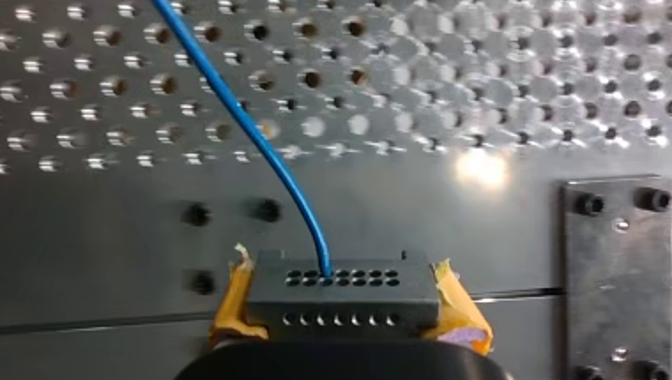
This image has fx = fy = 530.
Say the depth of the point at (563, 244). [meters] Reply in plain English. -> The camera depth at the point at (563, 244) is 0.240 m.
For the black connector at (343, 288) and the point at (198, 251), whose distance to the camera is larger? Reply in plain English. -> As for the black connector at (343, 288) and the point at (198, 251), the farther away is the point at (198, 251).
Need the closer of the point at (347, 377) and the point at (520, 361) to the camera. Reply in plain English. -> In the depth comparison of the point at (347, 377) and the point at (520, 361), the closer one is the point at (347, 377).
